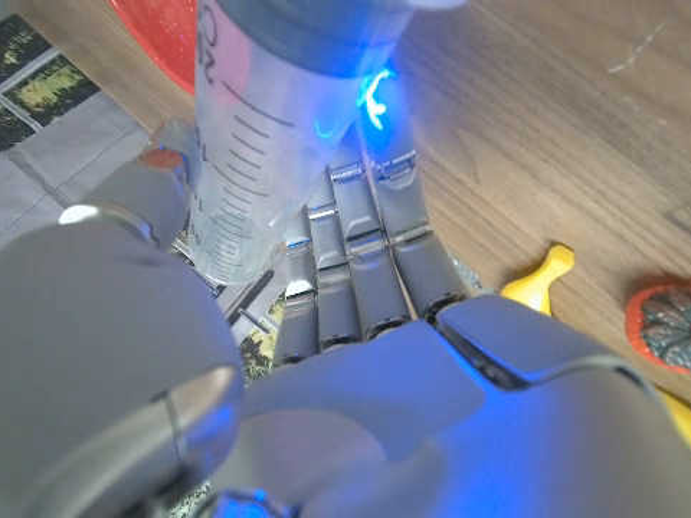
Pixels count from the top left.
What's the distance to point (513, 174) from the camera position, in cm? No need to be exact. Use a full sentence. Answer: From the viewpoint of this photo, point (513, 174) is 21 cm away.
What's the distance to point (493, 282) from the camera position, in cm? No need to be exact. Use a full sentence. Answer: From the viewpoint of this photo, point (493, 282) is 28 cm away.
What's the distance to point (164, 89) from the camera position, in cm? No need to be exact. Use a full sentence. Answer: From the viewpoint of this photo, point (164, 89) is 41 cm away.
